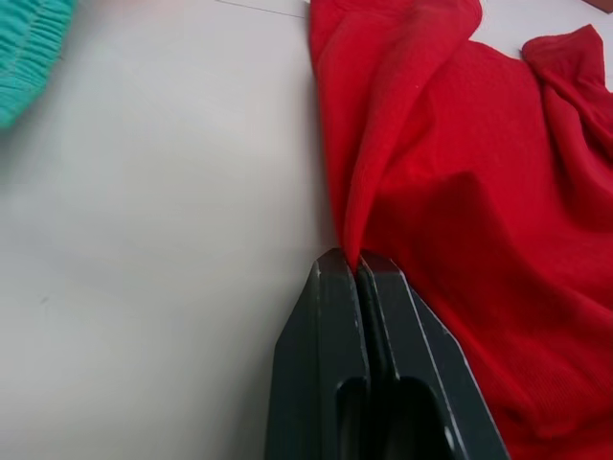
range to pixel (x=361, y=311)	0.069 m
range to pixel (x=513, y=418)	0.076 m
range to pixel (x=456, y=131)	0.134 m
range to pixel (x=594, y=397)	0.079 m
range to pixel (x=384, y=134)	0.100 m
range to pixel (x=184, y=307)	0.086 m
